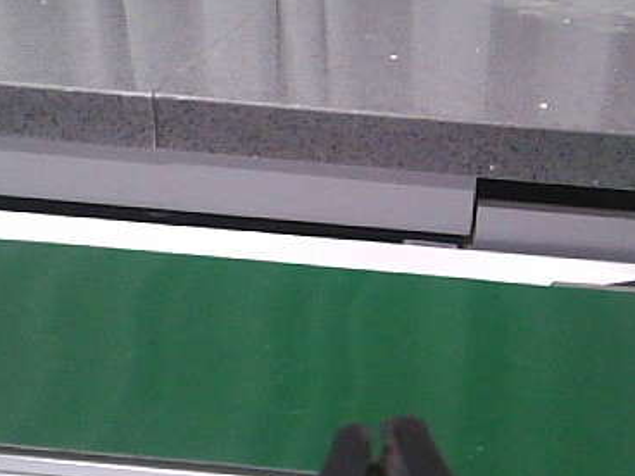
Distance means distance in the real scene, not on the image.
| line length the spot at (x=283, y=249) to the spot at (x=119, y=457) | 12.5 inches |
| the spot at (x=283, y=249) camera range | 23.4 inches |
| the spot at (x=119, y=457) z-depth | 11.3 inches |
